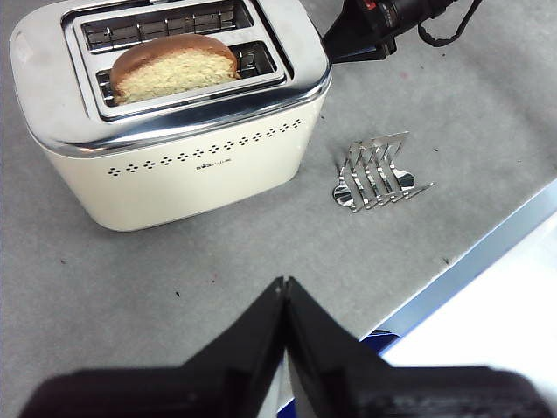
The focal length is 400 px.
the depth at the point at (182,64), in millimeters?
~316 mm
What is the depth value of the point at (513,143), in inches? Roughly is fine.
~23 in
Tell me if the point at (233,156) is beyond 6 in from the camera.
yes
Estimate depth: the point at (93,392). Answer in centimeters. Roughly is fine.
~5 cm
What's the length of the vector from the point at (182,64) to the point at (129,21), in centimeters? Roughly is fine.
~7 cm
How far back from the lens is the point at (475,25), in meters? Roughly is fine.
~0.66 m
